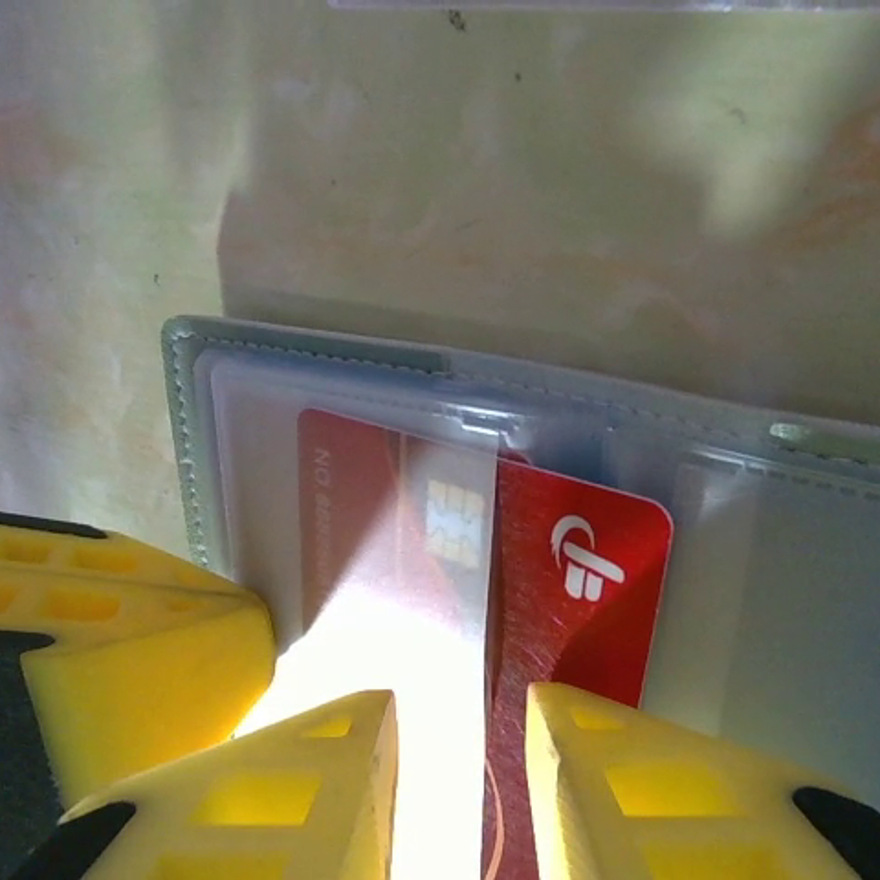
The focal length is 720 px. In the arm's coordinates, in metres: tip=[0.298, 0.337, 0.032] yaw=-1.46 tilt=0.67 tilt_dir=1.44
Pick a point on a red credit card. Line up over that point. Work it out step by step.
Red credit card: at (591, 552)
Spot straight below the gripper: (492, 694)
Gap right in the image ≈ 0.014 m
Gap up in the image ≈ 0.025 m
Image right, in the arm's axes = (cos(yaw), sin(yaw)) = (cos(-1.46), sin(-1.46)) = (0.111, -0.994)
Image up, in the arm's axes = (-sin(yaw), cos(yaw)) = (0.994, 0.111)
Move = gap right · image right + gap up · image up = 0.014 · (0.111, -0.994) + 0.025 · (0.994, 0.111) = (0.026, -0.011) m
Goal = tip + move = (0.298, 0.337) + (0.026, -0.011) = (0.324, 0.326) m
Distance to move = √(0.026² + (-0.011)²) = 0.028 m
Already lined up (within 0.02 m)? 0.028 ≥ 0.02, so no
